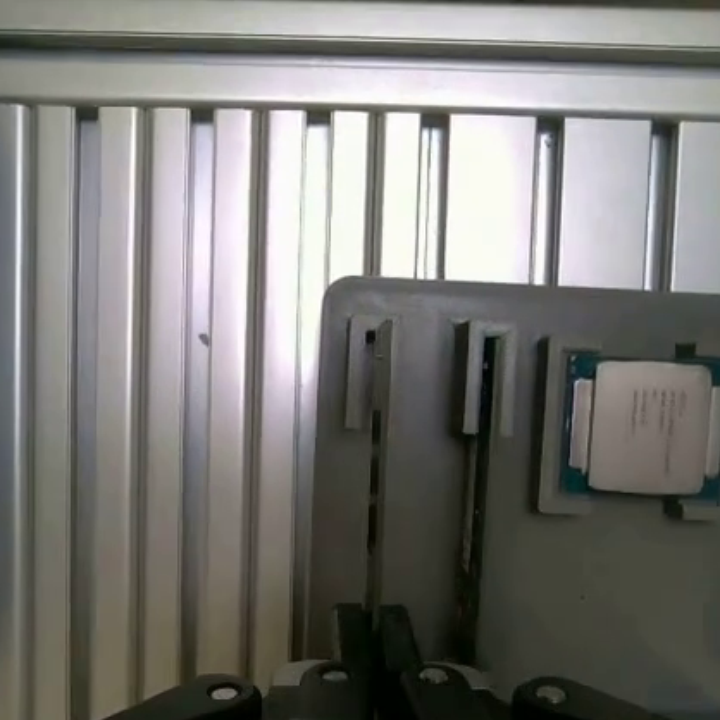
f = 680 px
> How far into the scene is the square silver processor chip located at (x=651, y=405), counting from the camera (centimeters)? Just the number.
21.5
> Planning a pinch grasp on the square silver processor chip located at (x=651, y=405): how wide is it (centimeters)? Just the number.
3.8
